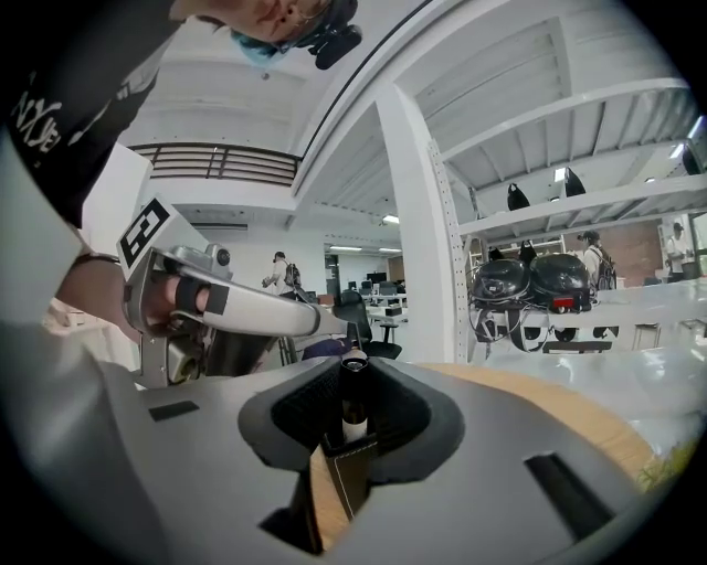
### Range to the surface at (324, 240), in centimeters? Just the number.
461.6

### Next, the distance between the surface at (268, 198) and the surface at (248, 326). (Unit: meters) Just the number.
3.269

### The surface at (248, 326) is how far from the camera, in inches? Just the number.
4.3

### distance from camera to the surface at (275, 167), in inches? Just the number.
108.8

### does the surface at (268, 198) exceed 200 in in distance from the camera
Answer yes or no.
no

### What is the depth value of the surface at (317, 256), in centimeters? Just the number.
445.9

